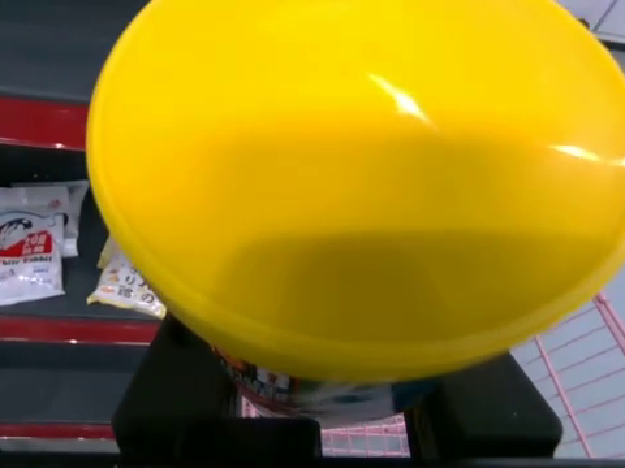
Prompt: I need the actual distance from the spot at (129,365) to the spot at (90,446), not the on-screen one. Roughly is fine.
Response: 0.19 m

Prompt: Any idea how far the spot at (30,78) is from the spot at (35,37)? Roughly is fine.
Response: 0.09 m

Prompt: Give an estimate of the distance between the spot at (57,73) and the spot at (116,367). Roughly is fine.
Response: 0.81 m

Prompt: What's the z-distance of the spot at (57,73) from the camera? Roughly is fine.
Response: 0.39 m

Prompt: Could you check if the spot at (90,446) is closer to the camera than 1.6 m?
Response: yes

Prompt: Which one is closer up, the spot at (129,365) or the spot at (29,37)?
Response: the spot at (29,37)

Prompt: What's the depth to the spot at (30,78)? Roughly is fine.
Response: 0.38 m

